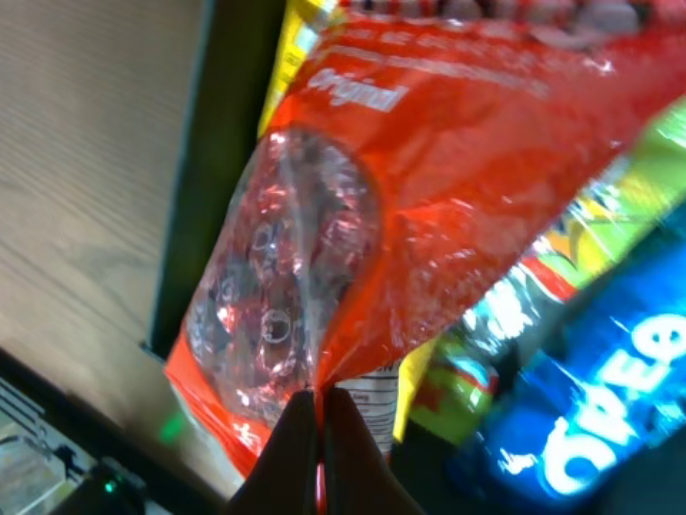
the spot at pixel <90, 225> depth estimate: 310 mm
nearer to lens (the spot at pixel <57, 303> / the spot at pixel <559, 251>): the spot at pixel <559, 251>
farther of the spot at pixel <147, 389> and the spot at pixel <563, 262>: the spot at pixel <147, 389>
